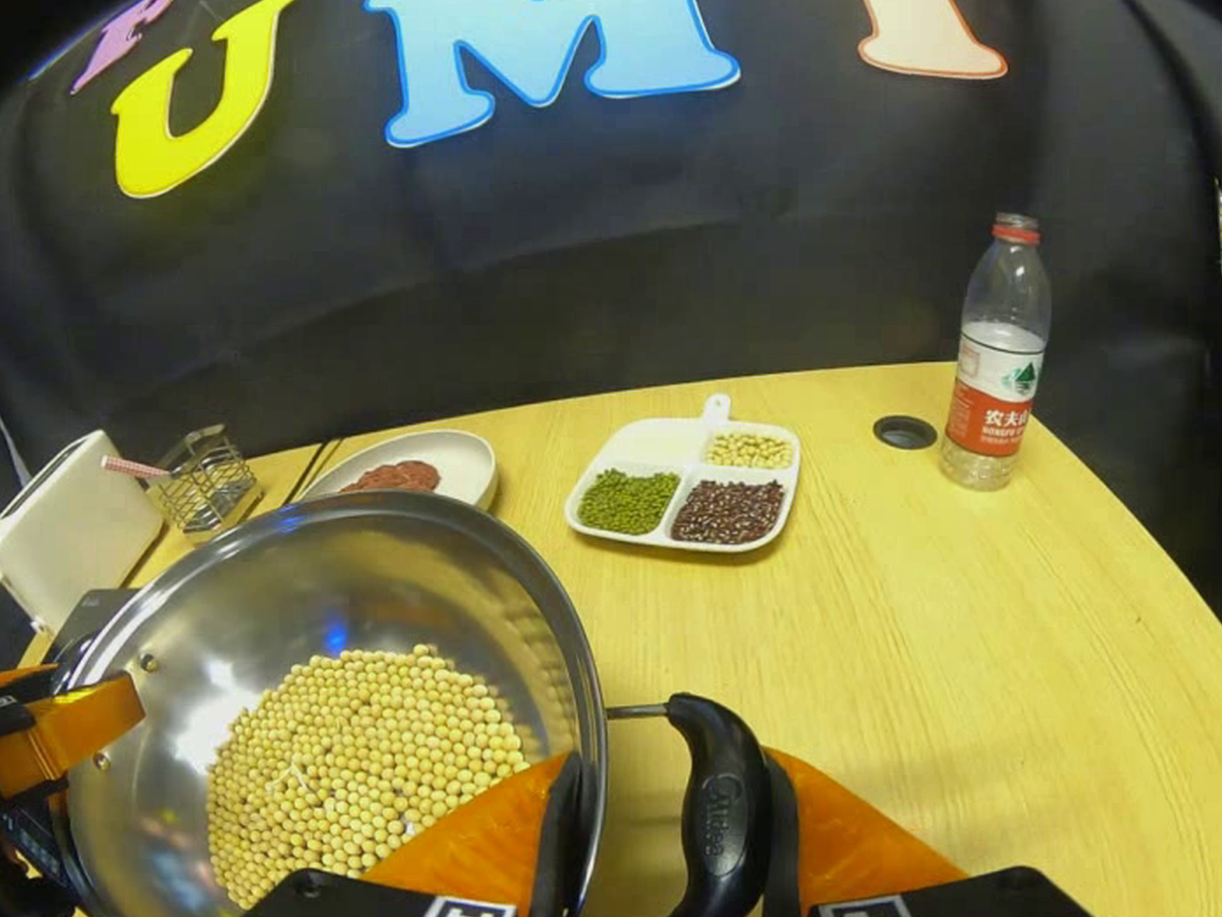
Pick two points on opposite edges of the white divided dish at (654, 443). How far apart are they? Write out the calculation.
Physical size ≈ 16.2 cm
Edges: (593, 458), (795, 483)
Apparent size = sqrt((795 - 593)^2 + (483 - 458)^2) = 204 px
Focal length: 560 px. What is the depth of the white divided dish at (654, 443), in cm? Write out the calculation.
Distance = focal length * physical size / apparent size = 560 * 16.2 / 204 = 44.5 cm
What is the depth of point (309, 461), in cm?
56.0
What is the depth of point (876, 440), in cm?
45.7
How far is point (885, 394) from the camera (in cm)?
52.4
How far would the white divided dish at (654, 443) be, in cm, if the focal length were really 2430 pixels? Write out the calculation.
Distance = focal length * physical size / apparent size = 2430 * 16.2 / 204 = 193.0 cm
